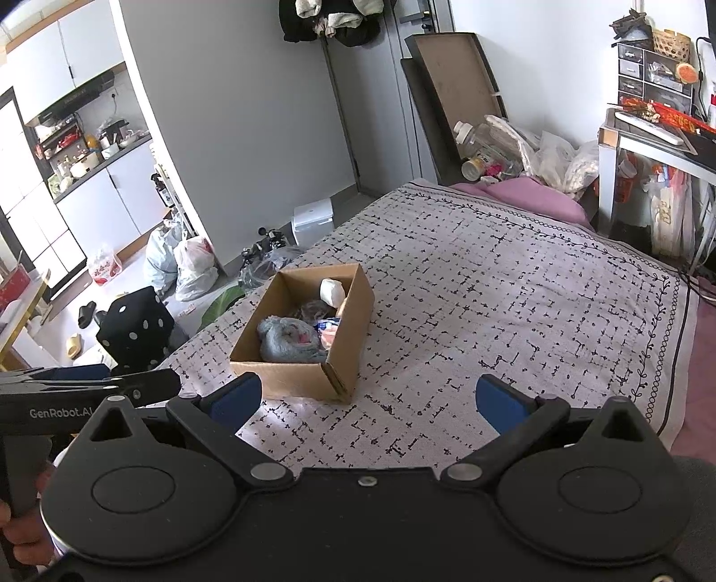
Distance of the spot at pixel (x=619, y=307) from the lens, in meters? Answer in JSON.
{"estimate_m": 0.425}

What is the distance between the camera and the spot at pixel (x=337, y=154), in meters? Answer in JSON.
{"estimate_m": 1.716}

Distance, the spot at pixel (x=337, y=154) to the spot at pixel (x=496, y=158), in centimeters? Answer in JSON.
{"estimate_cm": 107.3}

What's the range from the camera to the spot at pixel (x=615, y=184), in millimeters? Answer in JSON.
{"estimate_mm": 558}

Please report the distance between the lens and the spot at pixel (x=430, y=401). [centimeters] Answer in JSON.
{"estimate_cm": 40.6}

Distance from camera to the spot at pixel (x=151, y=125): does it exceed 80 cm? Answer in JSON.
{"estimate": true}

